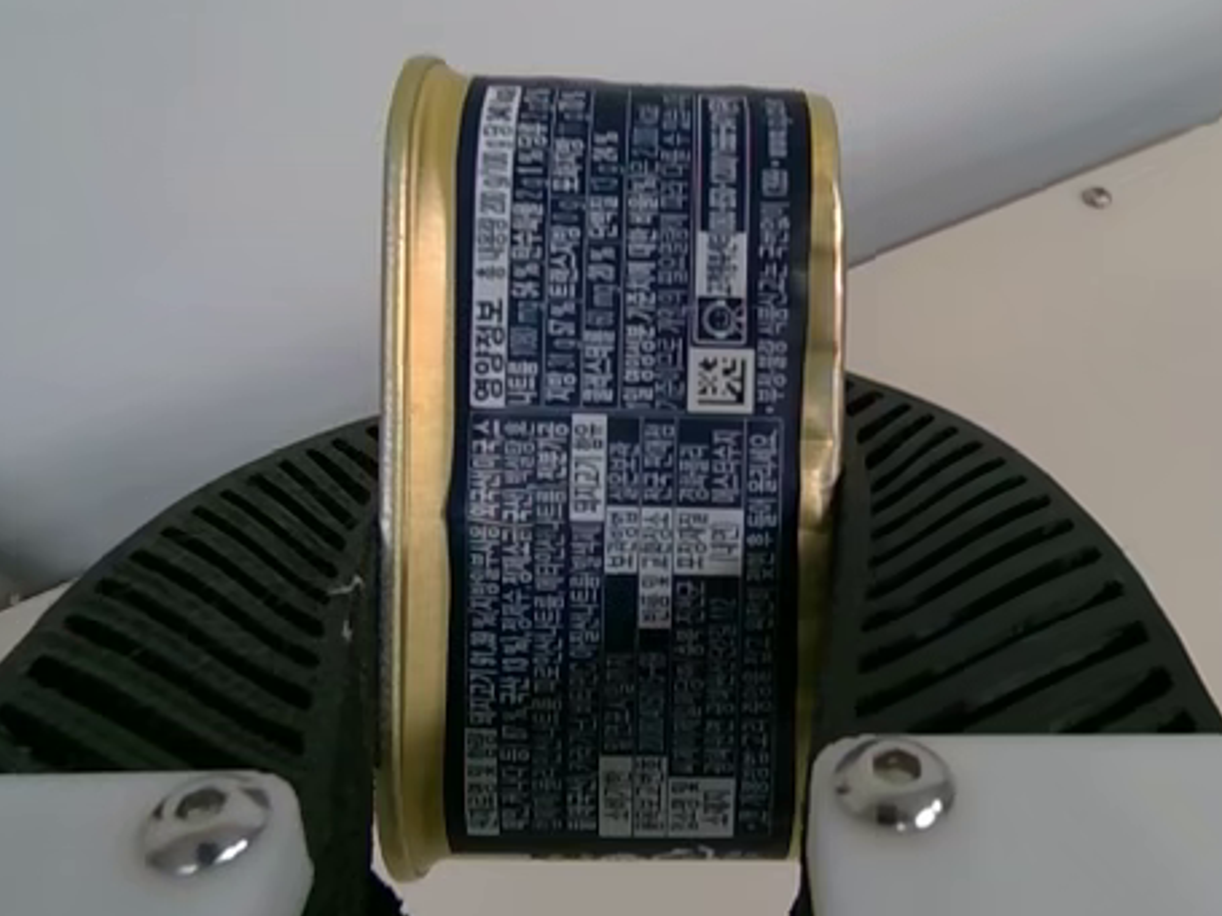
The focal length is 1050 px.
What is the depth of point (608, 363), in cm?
10.4
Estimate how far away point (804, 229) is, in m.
0.106
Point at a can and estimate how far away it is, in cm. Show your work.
Location: (611, 259)
Endpoints: (606, 855), (616, 84)
Size in pixels = sqrt((616 - 606)^2 + (855 - 84)^2) = 771 px
Actual size: about 7.9 cm
Distance from the camera = focal length * actual size / size in pixels = 1050 * 7.9 / 771 = 10.8 cm
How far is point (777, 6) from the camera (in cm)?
45.3
